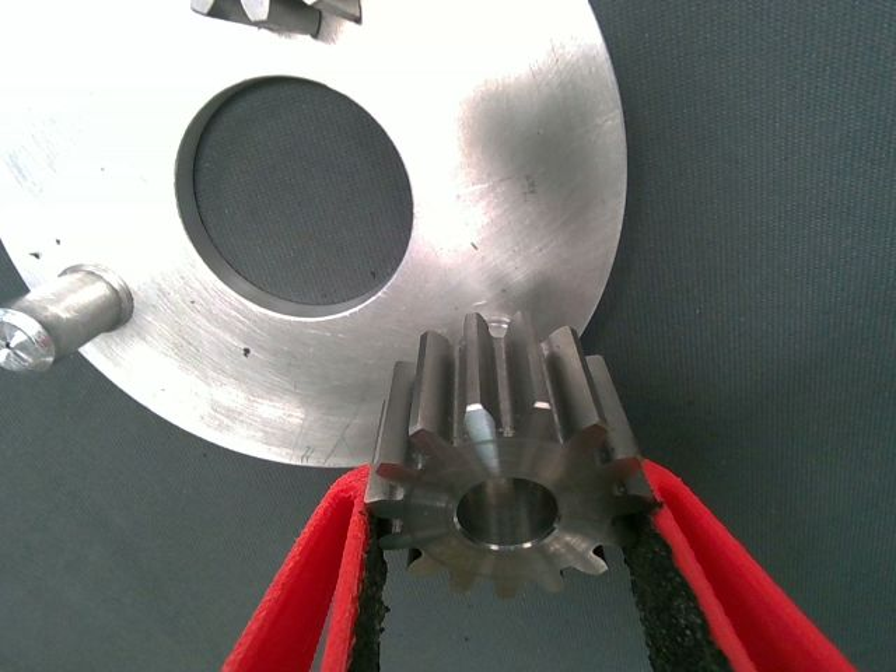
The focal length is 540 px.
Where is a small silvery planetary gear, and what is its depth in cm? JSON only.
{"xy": [506, 475], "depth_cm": 7.6}
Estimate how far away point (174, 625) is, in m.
0.182
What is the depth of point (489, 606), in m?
0.171
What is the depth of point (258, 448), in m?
0.139
